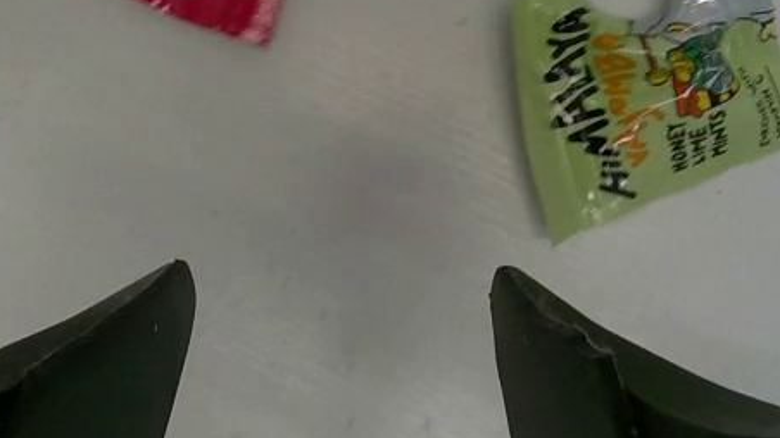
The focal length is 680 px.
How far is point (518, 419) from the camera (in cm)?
12.5
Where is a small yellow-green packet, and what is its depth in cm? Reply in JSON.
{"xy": [639, 111], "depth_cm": 23.6}
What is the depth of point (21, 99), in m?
0.26
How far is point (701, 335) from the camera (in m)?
0.26
